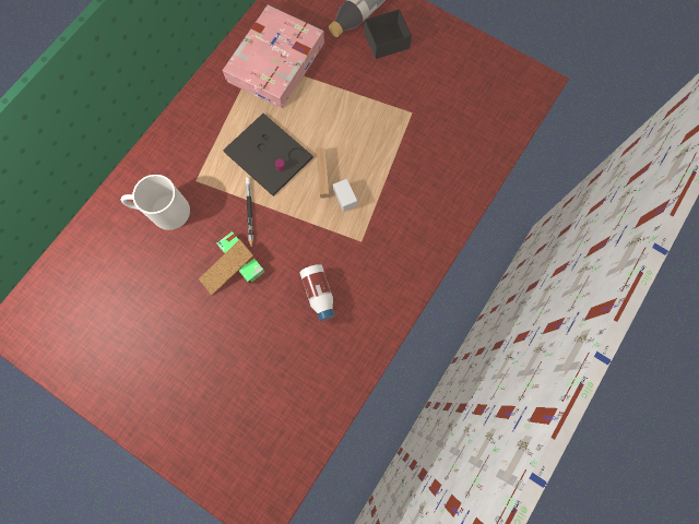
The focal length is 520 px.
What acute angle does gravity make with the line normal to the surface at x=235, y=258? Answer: Approx. 18°.
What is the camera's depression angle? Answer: Approx. 75°.
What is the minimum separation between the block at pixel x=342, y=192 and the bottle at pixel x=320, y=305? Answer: Approx. 125 mm.
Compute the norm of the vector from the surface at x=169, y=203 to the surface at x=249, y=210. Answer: Approx. 157 mm.
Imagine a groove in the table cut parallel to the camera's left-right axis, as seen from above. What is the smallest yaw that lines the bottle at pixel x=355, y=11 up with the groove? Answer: Approx. 48°.
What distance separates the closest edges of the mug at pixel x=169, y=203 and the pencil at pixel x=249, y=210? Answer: Approx. 116 mm.
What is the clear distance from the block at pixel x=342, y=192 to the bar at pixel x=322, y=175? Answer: Approx. 9 mm.
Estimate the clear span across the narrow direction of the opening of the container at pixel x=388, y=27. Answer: Approx. 68 mm.
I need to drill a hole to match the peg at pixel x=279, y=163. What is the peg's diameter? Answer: Approx. 18 mm.
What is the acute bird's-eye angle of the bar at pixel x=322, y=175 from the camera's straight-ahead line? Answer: Approx. 6°.
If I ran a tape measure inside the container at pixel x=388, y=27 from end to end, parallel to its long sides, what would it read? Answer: Approx. 77 mm.
